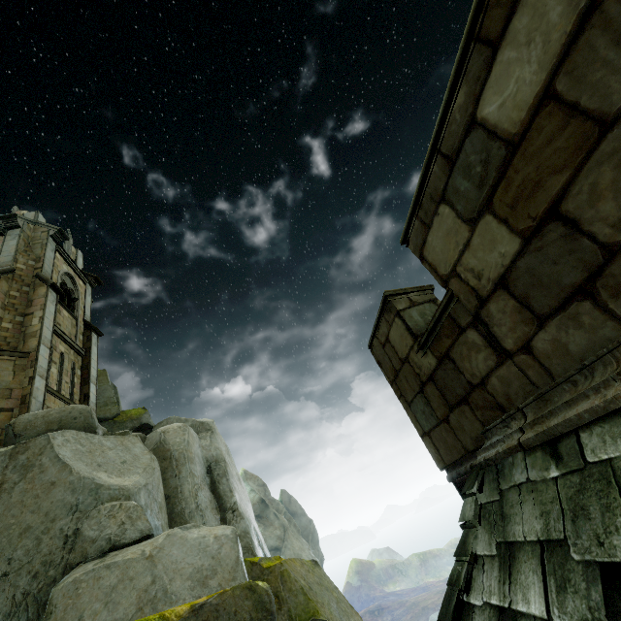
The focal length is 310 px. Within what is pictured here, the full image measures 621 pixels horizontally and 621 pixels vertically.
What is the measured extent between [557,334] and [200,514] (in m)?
15.2

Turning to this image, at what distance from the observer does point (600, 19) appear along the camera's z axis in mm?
1366

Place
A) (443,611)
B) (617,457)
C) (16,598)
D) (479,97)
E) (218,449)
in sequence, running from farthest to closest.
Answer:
1. (218,449)
2. (16,598)
3. (443,611)
4. (479,97)
5. (617,457)

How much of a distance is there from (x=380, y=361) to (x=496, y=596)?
9.32 feet

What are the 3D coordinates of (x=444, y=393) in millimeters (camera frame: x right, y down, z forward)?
(1441, 890, 3330)

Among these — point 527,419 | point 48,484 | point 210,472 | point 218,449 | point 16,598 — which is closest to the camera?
point 527,419

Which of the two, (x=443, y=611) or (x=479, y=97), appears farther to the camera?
(x=443, y=611)

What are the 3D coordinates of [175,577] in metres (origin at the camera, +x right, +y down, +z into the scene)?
(-3.16, 6.24, 7.25)

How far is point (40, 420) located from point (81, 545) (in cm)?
558

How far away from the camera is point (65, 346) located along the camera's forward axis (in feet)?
55.6

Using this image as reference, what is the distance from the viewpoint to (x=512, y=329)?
2.27m

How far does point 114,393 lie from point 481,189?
27.1 m

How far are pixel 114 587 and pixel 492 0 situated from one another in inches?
431

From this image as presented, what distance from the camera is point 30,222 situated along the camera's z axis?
18.7 metres

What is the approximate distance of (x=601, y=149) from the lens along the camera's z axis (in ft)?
4.91

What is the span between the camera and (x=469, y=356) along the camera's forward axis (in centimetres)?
280

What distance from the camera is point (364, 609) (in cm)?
5397

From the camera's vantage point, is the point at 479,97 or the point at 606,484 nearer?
the point at 606,484

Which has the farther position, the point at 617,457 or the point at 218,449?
the point at 218,449

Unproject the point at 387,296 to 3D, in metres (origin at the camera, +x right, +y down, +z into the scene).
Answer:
(0.98, -0.18, 3.96)

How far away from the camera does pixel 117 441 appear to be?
39.0ft

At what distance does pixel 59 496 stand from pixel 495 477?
11.1 metres

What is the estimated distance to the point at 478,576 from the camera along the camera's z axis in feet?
7.87
